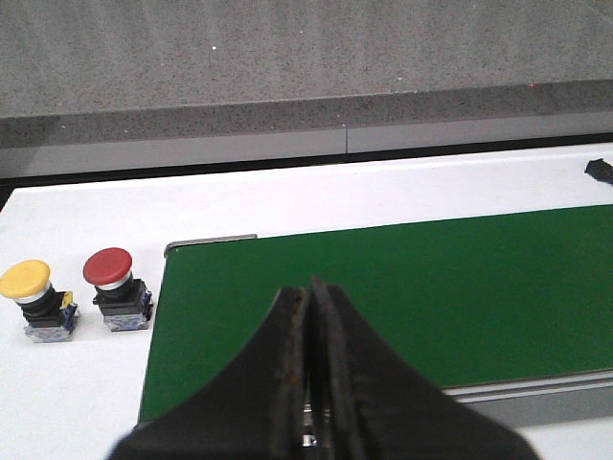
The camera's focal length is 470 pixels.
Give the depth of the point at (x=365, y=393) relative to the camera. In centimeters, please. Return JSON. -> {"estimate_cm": 7.0}
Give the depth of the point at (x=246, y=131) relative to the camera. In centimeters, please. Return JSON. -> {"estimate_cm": 56.0}
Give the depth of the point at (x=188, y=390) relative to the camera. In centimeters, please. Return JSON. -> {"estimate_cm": 30.7}
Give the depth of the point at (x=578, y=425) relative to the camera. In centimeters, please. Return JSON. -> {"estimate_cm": 34.2}
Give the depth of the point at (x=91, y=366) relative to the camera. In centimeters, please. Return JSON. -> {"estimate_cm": 40.3}
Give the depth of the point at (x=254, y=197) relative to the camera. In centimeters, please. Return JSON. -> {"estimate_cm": 55.4}
